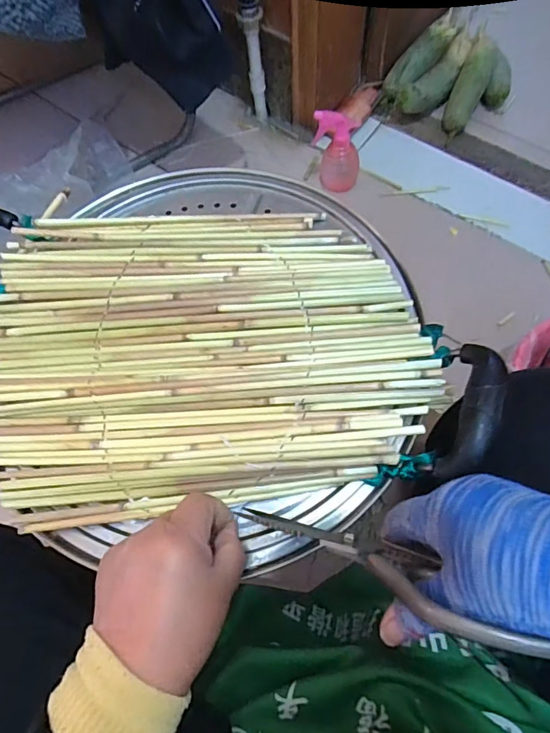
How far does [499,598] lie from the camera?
0.712 ft

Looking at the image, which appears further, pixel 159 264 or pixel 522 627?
pixel 159 264

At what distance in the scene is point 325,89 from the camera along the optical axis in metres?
1.029

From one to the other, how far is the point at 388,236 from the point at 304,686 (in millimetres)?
836

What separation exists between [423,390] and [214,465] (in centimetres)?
15.8

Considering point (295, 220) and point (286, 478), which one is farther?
point (295, 220)

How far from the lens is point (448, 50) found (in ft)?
3.501

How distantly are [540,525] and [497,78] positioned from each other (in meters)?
1.135

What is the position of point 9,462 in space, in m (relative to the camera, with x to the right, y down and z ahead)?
(-0.202, 0.073, 0.358)

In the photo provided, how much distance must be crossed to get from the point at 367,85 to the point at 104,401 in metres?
1.050

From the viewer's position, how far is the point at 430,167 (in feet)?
3.292

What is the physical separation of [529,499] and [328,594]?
30.7 centimetres

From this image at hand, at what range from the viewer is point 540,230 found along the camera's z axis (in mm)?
927

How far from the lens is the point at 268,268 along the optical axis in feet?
1.329

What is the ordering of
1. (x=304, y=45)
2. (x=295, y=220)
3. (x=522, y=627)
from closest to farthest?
1. (x=522, y=627)
2. (x=295, y=220)
3. (x=304, y=45)

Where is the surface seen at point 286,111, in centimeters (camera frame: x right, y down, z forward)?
(2.7, -59.6, 109.5)

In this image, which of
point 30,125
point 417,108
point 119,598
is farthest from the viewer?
point 30,125

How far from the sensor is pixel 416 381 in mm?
340

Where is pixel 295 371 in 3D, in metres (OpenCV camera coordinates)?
(0.015, 0.004, 0.355)

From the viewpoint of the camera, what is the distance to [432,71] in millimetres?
1060

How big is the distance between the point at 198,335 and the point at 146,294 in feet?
0.193

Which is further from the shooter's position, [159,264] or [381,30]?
[381,30]

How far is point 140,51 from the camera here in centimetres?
72.3
